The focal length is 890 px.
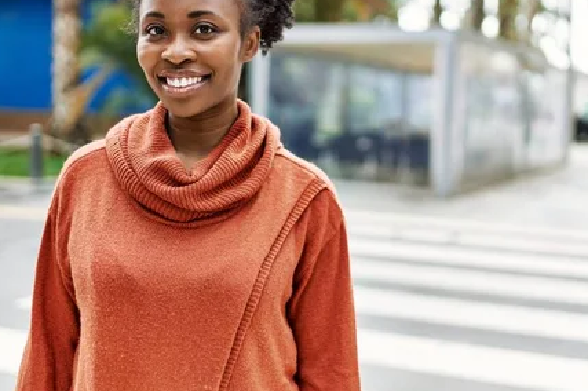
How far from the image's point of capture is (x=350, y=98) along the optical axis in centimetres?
1690

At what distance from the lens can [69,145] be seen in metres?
17.7

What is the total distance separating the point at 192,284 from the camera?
1535 millimetres

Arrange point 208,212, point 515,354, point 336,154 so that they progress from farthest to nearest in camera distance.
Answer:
1. point 336,154
2. point 515,354
3. point 208,212

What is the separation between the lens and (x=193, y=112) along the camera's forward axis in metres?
1.62

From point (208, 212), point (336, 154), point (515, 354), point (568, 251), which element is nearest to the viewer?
point (208, 212)

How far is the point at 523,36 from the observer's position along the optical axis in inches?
1018

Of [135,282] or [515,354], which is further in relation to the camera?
[515,354]

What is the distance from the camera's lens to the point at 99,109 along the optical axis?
75.6ft

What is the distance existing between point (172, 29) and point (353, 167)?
1489 centimetres

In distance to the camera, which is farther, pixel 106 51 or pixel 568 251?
pixel 106 51

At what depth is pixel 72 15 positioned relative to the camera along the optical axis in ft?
57.8

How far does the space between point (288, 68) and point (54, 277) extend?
14.3 meters

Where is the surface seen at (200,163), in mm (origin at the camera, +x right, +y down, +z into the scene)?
(-168, -58, 1609)

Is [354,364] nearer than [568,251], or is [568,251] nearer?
[354,364]

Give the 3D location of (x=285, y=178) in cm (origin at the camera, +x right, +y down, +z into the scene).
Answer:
(-2, -3, 163)

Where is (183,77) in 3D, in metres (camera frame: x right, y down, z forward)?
(-0.20, -0.21, 1.61)

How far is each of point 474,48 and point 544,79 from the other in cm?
637

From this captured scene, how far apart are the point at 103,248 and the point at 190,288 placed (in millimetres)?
171

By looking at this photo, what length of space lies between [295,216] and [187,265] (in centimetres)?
21

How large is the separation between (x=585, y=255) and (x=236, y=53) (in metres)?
8.51

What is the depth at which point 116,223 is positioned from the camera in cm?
158

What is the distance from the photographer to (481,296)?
23.9 ft
